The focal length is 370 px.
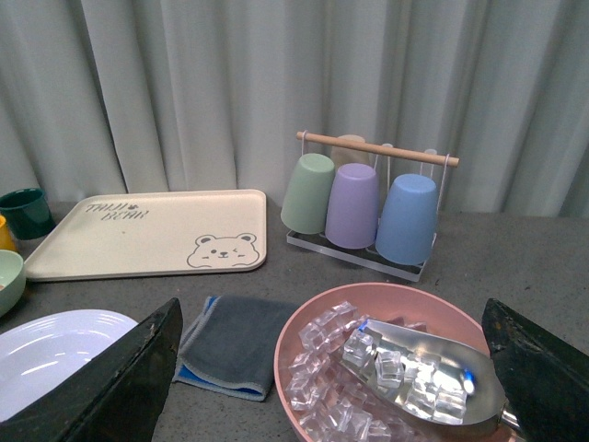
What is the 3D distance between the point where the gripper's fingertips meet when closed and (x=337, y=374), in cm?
26.7

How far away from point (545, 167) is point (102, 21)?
32.49 inches

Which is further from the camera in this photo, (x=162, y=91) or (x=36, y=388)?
(x=162, y=91)

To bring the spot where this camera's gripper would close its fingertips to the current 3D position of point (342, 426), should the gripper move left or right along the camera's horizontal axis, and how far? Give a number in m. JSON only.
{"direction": "right", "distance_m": 0.030}

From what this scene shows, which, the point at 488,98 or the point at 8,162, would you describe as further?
the point at 8,162

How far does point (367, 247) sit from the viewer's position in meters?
0.575

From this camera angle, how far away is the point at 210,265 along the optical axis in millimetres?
585

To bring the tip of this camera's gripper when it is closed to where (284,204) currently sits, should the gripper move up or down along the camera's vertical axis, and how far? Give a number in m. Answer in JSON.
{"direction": "up", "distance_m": 0.055}

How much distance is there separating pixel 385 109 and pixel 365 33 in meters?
0.134

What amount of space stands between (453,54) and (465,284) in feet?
1.218

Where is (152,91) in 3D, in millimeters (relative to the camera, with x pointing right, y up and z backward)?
(-263, 247, -672)

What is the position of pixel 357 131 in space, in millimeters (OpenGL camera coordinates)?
(117, 176, -685)

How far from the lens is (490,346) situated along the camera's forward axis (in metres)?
0.097

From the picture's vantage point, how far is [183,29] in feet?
1.934

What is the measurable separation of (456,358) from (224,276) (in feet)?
1.170

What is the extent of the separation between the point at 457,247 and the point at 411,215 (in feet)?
0.726

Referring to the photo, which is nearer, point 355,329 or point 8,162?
point 355,329

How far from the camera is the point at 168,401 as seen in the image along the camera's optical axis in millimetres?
387

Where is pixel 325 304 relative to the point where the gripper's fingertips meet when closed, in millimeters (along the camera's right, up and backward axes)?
(24, -59, -281)

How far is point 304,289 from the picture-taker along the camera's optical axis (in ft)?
1.771

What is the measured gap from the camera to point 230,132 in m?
0.718

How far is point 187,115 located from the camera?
67.0 cm

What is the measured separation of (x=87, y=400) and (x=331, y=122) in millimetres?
690

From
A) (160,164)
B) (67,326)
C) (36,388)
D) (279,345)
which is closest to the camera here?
(279,345)

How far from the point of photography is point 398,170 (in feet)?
1.948

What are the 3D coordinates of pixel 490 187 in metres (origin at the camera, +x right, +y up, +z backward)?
(0.391, 0.076, -0.730)

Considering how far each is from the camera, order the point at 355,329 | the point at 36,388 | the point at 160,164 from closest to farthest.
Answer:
the point at 355,329 < the point at 36,388 < the point at 160,164
